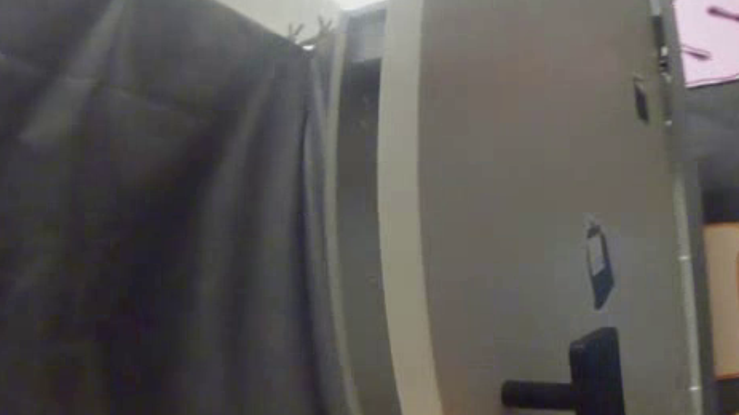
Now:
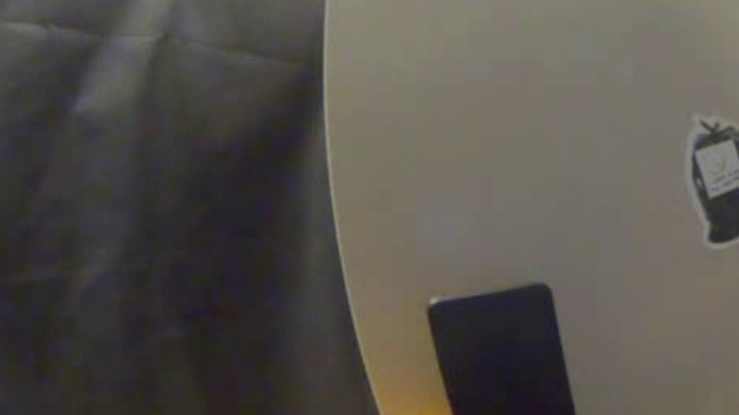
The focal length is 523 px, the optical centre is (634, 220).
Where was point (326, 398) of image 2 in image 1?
[212, 409]
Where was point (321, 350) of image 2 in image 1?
[209, 374]
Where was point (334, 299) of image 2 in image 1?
[221, 330]
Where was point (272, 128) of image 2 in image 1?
[183, 173]
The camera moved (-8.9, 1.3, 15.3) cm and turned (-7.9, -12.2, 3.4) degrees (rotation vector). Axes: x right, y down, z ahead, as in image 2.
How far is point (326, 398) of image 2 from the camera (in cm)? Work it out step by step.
Match in image 1: (212, 409)
Lens distortion: too large to triangulate
Depth ≈ 75.1 cm
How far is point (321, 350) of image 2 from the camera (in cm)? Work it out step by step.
Match in image 1: (209, 374)
Lens distortion: too large to triangulate
Depth ≈ 77.2 cm
